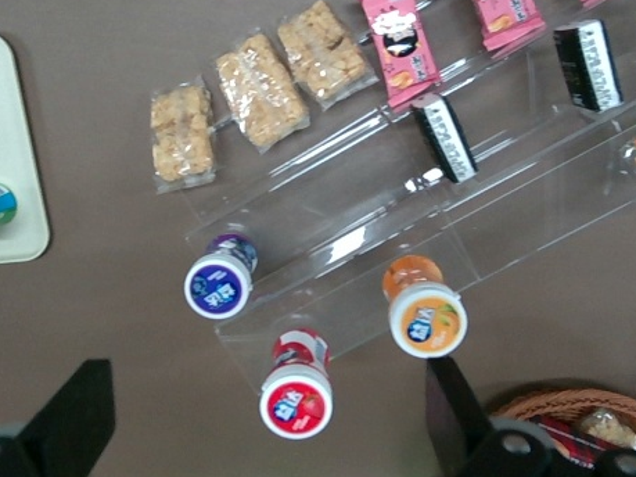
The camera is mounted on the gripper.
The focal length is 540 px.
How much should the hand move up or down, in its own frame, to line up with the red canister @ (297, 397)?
Down by 140 millimeters.
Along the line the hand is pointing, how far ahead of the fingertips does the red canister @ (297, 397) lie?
Roughly 229 millimeters.
